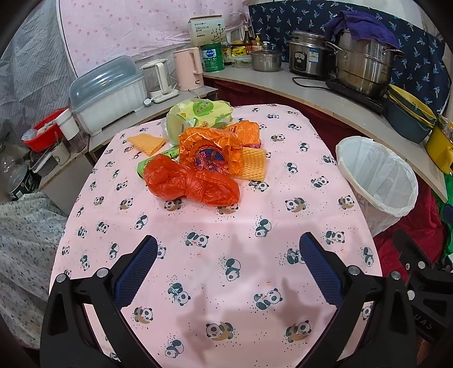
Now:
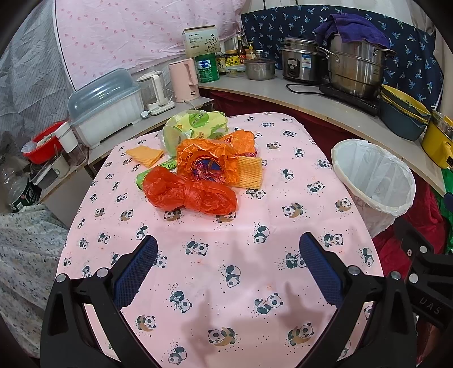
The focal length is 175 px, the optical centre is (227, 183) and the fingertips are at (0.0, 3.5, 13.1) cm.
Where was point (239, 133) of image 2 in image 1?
[244, 124]
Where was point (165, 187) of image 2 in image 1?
[167, 176]
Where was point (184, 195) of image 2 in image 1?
[186, 185]
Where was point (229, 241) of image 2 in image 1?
[230, 234]
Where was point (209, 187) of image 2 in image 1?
[212, 177]
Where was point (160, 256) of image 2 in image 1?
[159, 246]
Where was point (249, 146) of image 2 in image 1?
[253, 137]
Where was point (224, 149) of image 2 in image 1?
[228, 139]
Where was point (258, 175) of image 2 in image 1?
[262, 167]
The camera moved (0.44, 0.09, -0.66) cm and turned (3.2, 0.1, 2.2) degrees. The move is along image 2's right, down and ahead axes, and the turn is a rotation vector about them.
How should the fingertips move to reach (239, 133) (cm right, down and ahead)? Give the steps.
Match in image 1: (244, 124)
Lens distortion: small
With the camera's turn undone = (244, 124) rotated by (-3.2, -0.1, -2.2) degrees = (241, 134)
Disparity in x = 241 - 239 = 2 px, too small to triangulate
Estimated depth ≈ 35.2 cm
Right of the camera ≈ 2.6 cm
Down from the camera ≈ -10.4 cm
Offset = (right, down, depth) - fingertips = (2.6, -10.4, 35.2) - (0.0, 3.5, 13.1) = (2.6, -13.9, 22.1) cm
Would closing now pinch that exact spot? no
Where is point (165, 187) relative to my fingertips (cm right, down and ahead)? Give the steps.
Match in image 1: (167, 176)
Lens distortion: small
With the camera's turn undone = (167, 176) rotated by (-3.2, -0.1, -2.2) degrees = (167, 188)
Disparity in x = 167 - 165 = 2 px, too small to triangulate
Estimated depth ≈ 27.5 cm
Right of the camera ≈ -10.1 cm
Down from the camera ≈ 0.7 cm
Offset = (right, down, depth) - fingertips = (-10.1, 0.7, 27.5) - (0.0, 3.5, 13.1) = (-10.1, -2.8, 14.4) cm
Would closing now pinch that exact spot? no
